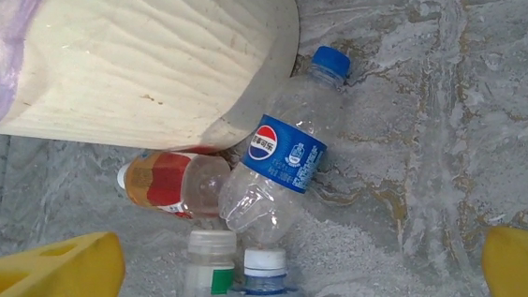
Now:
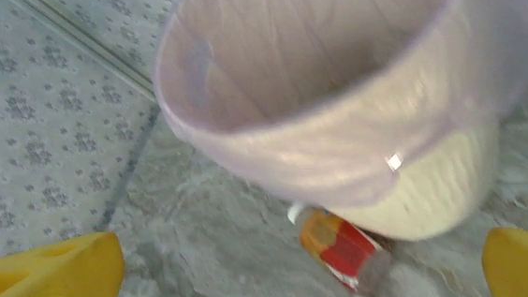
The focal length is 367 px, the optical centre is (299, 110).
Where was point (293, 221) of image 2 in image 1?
[123, 184]
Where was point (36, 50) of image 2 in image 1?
out of view
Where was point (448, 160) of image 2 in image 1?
[134, 15]
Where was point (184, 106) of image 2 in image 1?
out of view
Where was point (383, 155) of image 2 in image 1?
out of view
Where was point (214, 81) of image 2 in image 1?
out of view
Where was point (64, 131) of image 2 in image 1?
out of view
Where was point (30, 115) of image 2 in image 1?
out of view
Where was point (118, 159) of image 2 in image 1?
out of view
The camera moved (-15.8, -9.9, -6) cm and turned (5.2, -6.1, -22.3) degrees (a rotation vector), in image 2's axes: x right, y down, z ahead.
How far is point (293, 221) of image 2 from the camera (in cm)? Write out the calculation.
In image 1: (123, 184)
Lens distortion: small
Corrected for the turn = (123, 184) rotated by (-5.2, 6.1, 22.3) degrees = (146, 151)
Disparity in x = 146 − 293 = -147 px
Pixels from centre = 146 − 299 = -153 px
Depth = (focal length × move right − pixels from centre × move ahead) / disparity = (367 × (-15.8) − (-153) × (-6)) / (-147) = (-5798.6 − 918) / (-147) = -6716.6 / (-147) = 45.7 cm
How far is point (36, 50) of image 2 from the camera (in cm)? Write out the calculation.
In image 1: out of view, so can't triangulate
Depth by eye ≈ 67.0 cm
